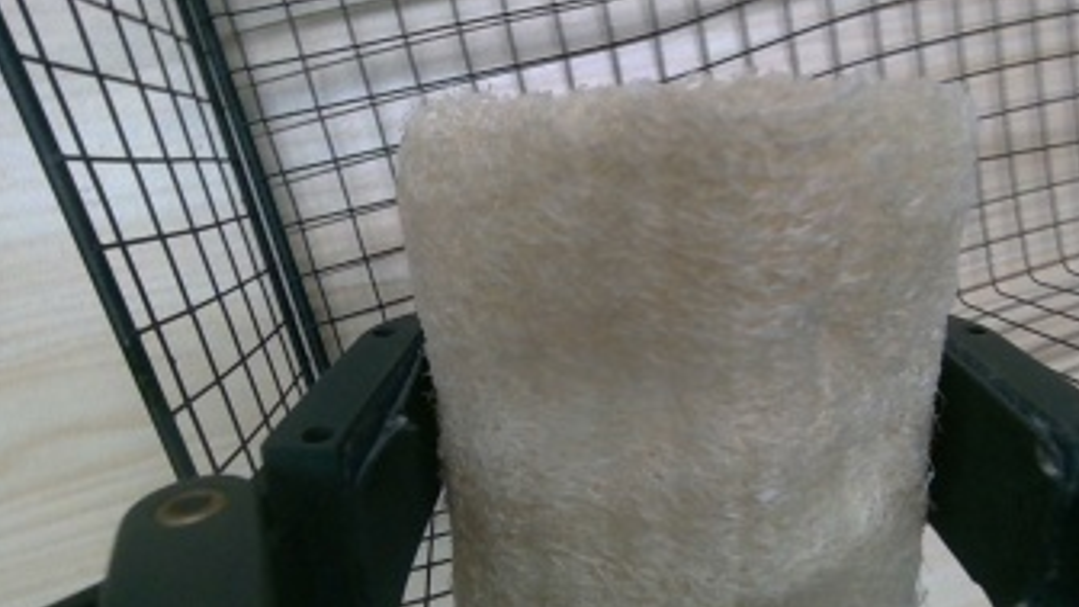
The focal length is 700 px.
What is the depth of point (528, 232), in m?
0.063
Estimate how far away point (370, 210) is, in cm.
18.2
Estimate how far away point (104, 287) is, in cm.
9.9
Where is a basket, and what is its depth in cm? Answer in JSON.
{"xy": [223, 56], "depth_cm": 16.5}
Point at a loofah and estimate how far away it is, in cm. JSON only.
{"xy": [685, 239], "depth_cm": 6.0}
